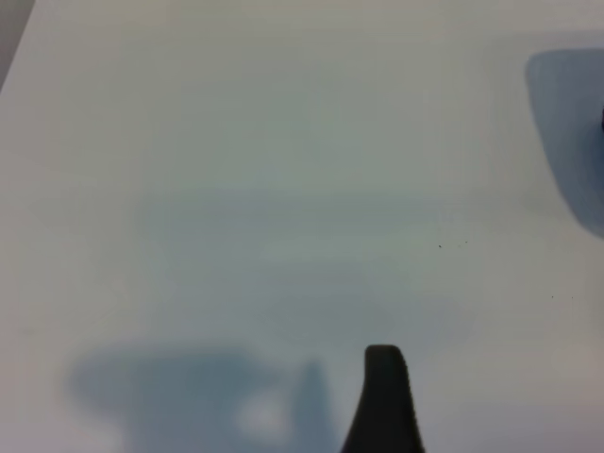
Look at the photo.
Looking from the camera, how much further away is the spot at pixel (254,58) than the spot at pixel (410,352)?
0.111 metres.

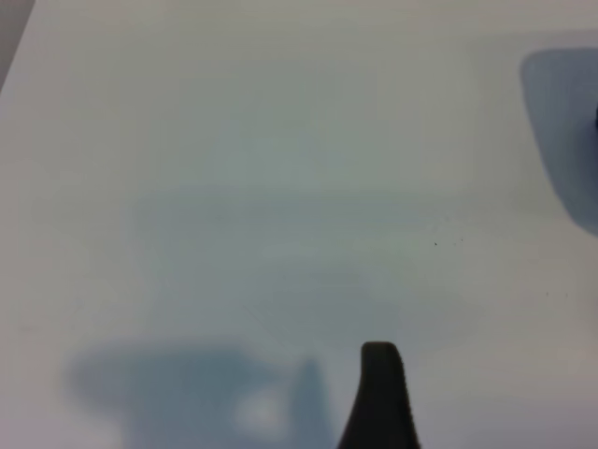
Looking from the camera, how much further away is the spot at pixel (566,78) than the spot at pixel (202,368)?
0.118 metres.

